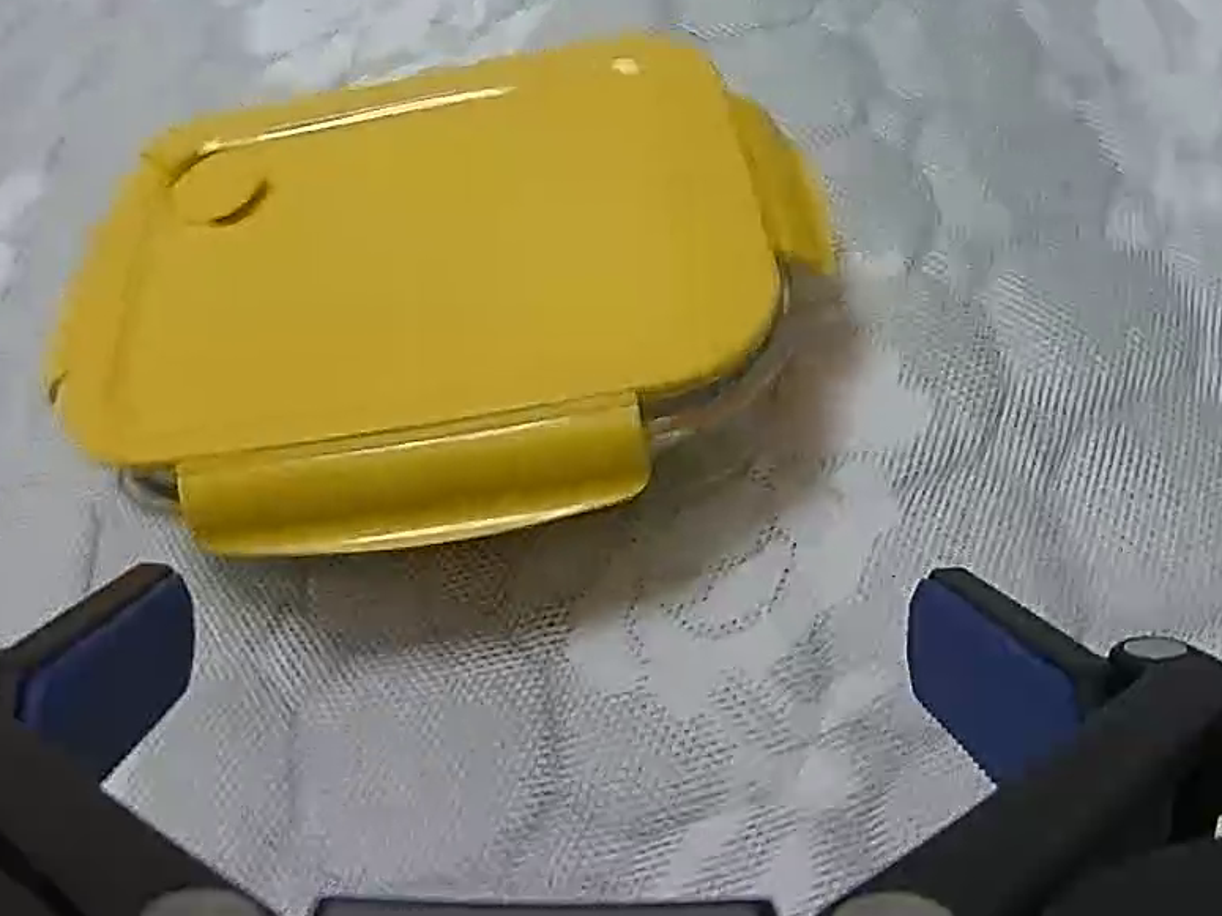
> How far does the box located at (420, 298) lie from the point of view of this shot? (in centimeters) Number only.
31.6
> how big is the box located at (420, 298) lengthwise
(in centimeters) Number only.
23.2
